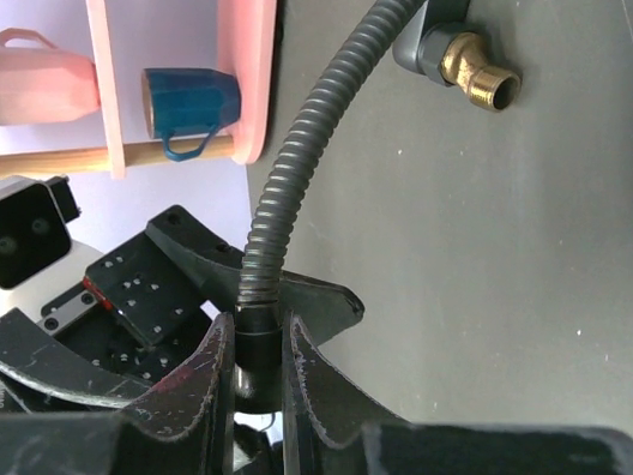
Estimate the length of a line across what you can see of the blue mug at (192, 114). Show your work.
Actual size: about 11.7 cm
Edge pixels: (146, 114), (240, 114)
Size in the image = 240 - 146 = 94 px
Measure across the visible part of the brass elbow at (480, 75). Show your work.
Actual size: about 4.2 cm
Edge pixels: (449, 44), (509, 104)
Size in the image = sqrt((509 - 449)^2 + (104 - 44)^2) = 85 px
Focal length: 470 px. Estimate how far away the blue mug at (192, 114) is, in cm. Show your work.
Depth = focal length * actual size / size in the image = 470 * 11.7 / 94 = 58.5 cm
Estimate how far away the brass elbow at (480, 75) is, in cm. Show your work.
Depth = focal length * actual size / size in the image = 470 * 4.2 / 85 = 23.2 cm
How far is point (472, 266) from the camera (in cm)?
28.3
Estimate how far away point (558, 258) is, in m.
0.226
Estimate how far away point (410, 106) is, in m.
0.317
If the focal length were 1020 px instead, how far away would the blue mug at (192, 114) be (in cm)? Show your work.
Depth = focal length * actual size / size in the image = 1020 * 11.7 / 94 = 127.0 cm
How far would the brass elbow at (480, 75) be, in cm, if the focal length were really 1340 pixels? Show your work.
Depth = focal length * actual size / size in the image = 1340 * 4.2 / 85 = 66.2 cm
